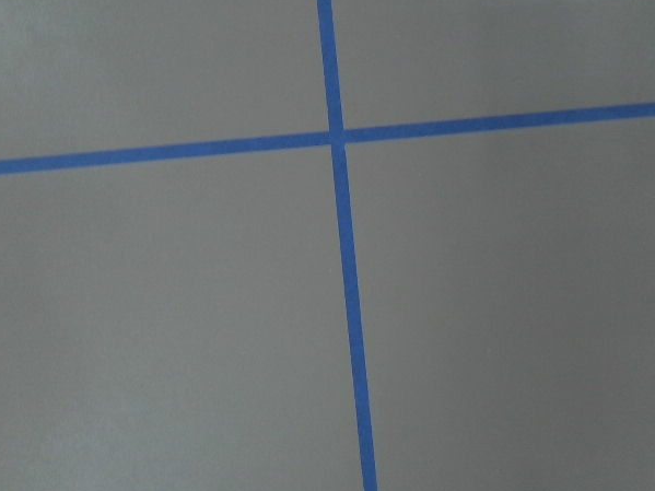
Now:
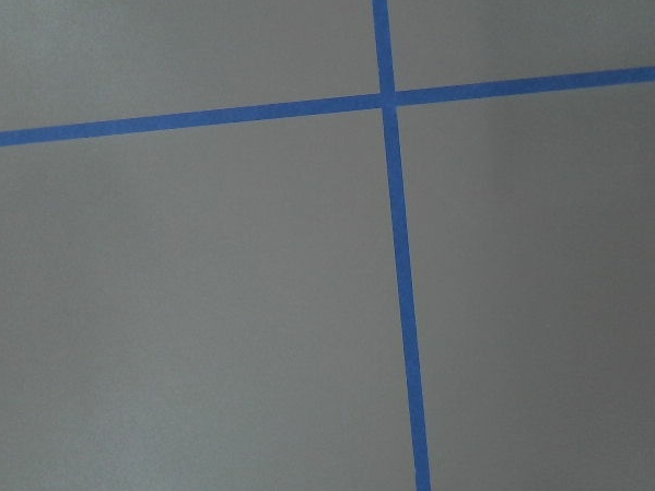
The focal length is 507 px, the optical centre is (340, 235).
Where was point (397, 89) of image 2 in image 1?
[345, 127]
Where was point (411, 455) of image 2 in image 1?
[360, 479]
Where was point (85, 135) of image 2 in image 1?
[40, 168]
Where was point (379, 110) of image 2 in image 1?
[329, 147]
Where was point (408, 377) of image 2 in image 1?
[357, 404]
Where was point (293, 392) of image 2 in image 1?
[246, 419]
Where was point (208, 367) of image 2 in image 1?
[161, 397]
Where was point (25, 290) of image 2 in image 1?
out of view
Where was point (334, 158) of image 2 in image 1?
[285, 192]
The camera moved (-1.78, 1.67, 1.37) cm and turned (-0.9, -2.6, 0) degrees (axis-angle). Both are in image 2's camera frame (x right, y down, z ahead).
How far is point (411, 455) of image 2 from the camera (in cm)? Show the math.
Same point in image 1: (360, 479)
Lens distortion: small
Without the rotation = (360, 479) rotated by (0.9, 2.6, 0) degrees = (383, 470)
Disparity in x = 383 - 411 = -28 px
Pixels from centre = 383 - 340 = 43 px
Depth = (focal length · move right - pixels from centre · move ahead) / disparity = (507 · (-1.78) - 43 · 1.37) / (-28) = (-902.46 - 58.91) / (-28) = -961.37 / (-28) = 34.3 cm
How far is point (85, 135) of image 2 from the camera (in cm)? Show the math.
Same point in image 1: (40, 168)
Lens distortion: small
Without the rotation = (40, 168) rotated by (0.9, 2.6, 0) degrees = (70, 162)
Disparity in y = 162 - 135 = 27 px
Pixels from centre = 162 - 235 = -73 px
Depth = (focal length · move down - pixels from centre · move ahead) / disparity = (507 · 1.67 - (-73) · 1.37) / 27 = (846.69 - (-100.01)) / 27 = 946.7 / 27 = 35.1 cm
